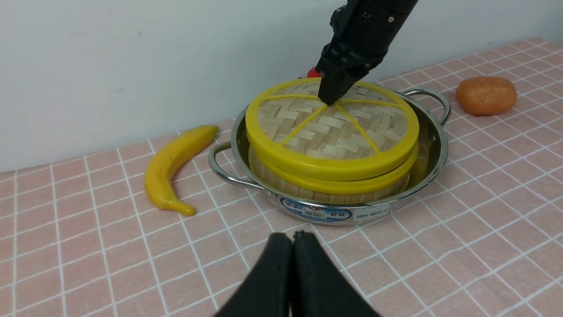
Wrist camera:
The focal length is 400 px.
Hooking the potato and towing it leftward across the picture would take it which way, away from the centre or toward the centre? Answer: Toward the centre
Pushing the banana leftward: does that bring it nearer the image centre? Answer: No
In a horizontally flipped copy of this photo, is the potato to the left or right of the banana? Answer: Left
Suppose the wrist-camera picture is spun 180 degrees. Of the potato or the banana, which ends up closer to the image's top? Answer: The banana
